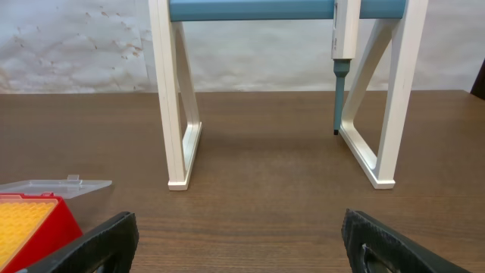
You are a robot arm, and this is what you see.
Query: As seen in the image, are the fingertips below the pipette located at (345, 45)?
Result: yes
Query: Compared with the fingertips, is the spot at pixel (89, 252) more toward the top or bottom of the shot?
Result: bottom
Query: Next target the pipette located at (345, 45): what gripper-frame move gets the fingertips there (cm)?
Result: right by 10.4cm / up by 3.7cm / forward by 20.0cm
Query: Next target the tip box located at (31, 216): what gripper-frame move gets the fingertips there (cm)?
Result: left by 21.0cm / down by 11.0cm / forward by 10.2cm
